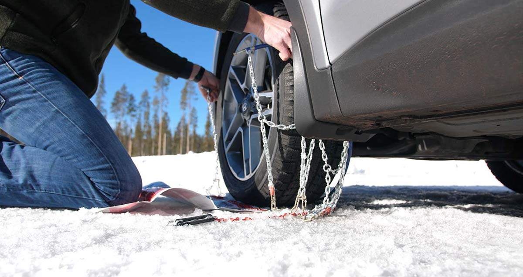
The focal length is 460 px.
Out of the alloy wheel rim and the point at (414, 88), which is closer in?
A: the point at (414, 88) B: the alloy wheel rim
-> A
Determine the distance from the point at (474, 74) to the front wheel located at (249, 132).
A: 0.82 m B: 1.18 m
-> A
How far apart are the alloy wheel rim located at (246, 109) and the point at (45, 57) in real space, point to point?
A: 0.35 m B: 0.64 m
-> B
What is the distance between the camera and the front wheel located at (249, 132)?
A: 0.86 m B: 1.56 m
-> B
